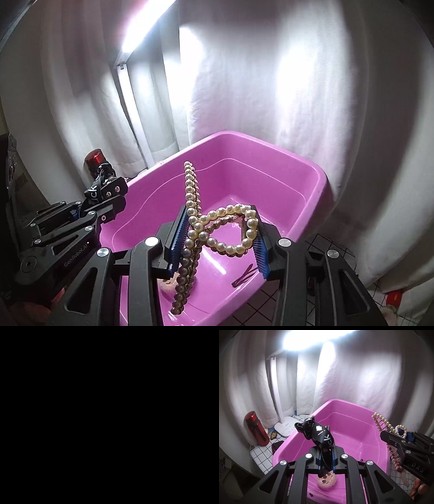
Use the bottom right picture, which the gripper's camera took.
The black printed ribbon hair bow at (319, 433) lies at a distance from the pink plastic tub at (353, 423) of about 32 centimetres.
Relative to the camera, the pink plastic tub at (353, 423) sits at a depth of 38 centimetres.
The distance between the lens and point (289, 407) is 49 centimetres.
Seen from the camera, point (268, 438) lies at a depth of 35 centimetres.
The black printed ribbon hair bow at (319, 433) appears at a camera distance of 10 centimetres.
